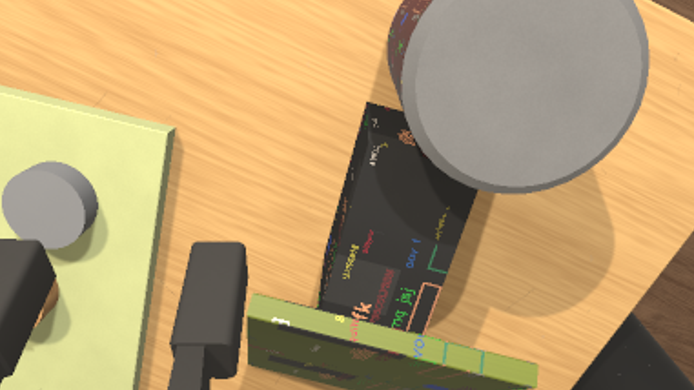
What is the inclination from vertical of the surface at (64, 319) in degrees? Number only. 90
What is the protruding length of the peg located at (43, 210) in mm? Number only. 15
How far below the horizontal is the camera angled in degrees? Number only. 70
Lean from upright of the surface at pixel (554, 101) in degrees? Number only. 90
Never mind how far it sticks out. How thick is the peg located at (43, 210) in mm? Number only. 43
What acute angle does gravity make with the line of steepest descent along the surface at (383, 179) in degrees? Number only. 90
